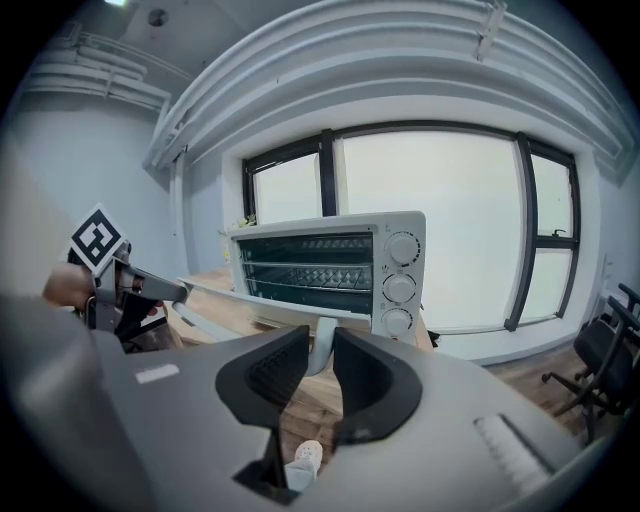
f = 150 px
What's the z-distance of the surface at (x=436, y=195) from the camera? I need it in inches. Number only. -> 35.5
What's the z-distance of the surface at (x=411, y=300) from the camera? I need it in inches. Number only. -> 8.5
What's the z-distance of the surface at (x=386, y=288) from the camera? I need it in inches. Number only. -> 9.0
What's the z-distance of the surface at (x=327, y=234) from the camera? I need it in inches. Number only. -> 10.5
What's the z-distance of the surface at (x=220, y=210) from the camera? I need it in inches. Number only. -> 47.7
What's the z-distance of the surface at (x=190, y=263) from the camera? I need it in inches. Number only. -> 57.1
